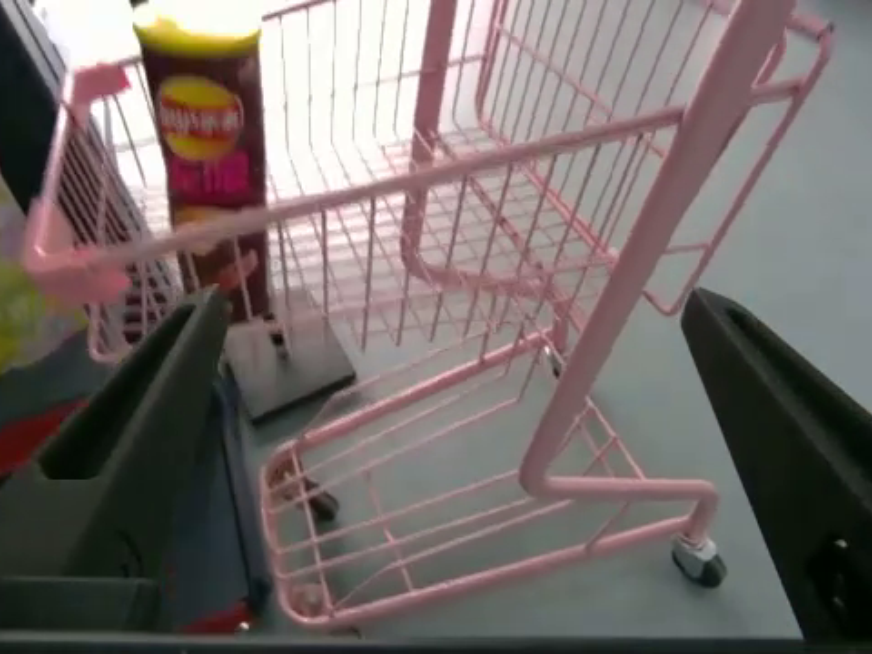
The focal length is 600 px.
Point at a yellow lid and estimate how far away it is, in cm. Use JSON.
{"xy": [209, 28], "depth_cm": 32.3}
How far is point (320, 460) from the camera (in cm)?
101.1
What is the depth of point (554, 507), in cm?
93.8
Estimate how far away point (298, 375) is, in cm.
120.1
